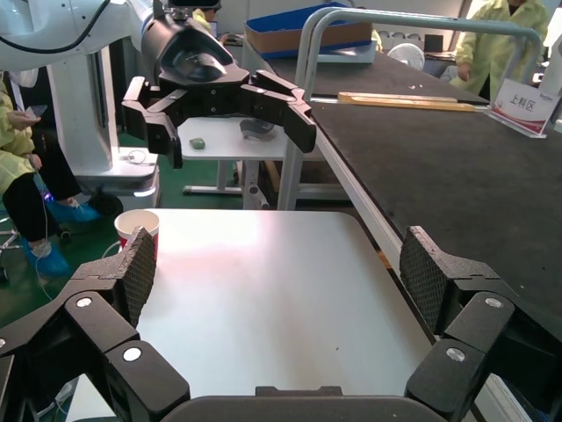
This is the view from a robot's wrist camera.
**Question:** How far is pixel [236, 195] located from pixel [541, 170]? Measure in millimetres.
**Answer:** 1838 mm.

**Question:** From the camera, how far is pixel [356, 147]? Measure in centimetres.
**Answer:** 76.8 cm.

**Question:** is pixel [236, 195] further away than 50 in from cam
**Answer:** Yes.

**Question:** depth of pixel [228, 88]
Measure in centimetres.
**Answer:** 29.8 cm.

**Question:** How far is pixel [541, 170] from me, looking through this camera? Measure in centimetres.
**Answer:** 72.5 cm.

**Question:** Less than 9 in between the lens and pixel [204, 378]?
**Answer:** No.

